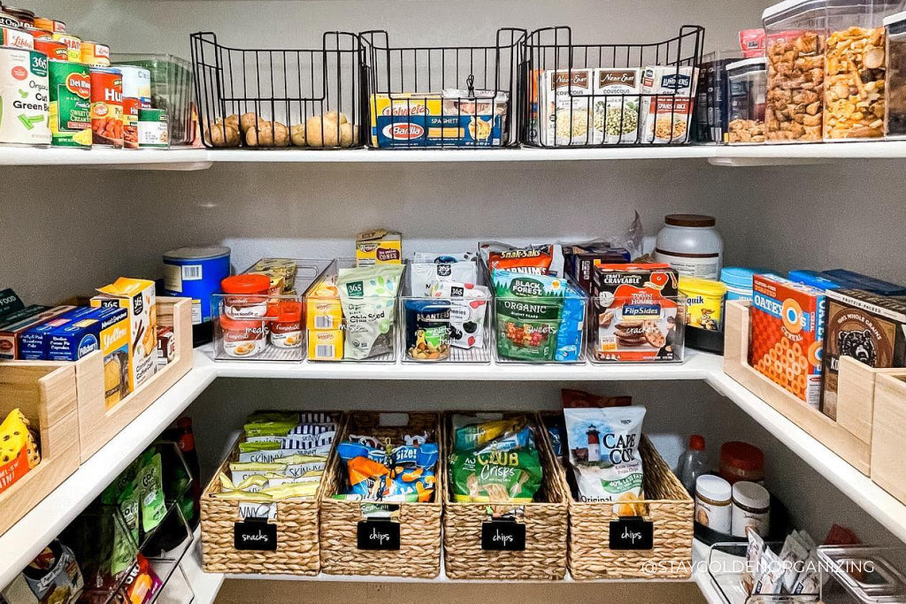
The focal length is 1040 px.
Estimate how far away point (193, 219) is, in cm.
255.8
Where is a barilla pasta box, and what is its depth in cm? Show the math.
Pixel: (436, 119)
Edge pixels: (372, 119), (502, 121)
Size in pixels = sqrt((502 - 372)^2 + (121 - 119)^2) = 130 px
Physical size: about 27.3 cm
Depth = focal length * physical size / size in pixels = 1040 * 27.3 / 130 = 218.4 cm
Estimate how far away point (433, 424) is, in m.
2.532
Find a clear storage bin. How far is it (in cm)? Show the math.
Pixel: (347, 328)
Edge pixels: (305, 294), (397, 351)
Size in pixels = sqrt((397 - 305)^2 + (351 - 294)^2) = 108 px
Physical size: about 23.0 cm
Depth = focal length * physical size / size in pixels = 1040 * 23.0 / 108 = 221.5 cm
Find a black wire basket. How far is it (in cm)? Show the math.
Pixel: (610, 90)
Edge pixels: (526, 96), (694, 85)
Size in pixels = sqrt((694 - 526)^2 + (96 - 85)^2) = 168 px
Physical size: about 35.1 cm
Depth = focal length * physical size / size in pixels = 1040 * 35.1 / 168 = 217.3 cm
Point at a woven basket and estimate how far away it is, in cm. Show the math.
Pixel: (408, 514)
Edge pixels: (379, 575), (380, 414)
Size in pixels = sqrt((380 - 379)^2 + (575 - 414)^2) = 161 px
Physical size: about 34.0 cm
Depth = focal length * physical size / size in pixels = 1040 * 34.0 / 161 = 219.6 cm
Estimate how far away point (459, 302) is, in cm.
220.2
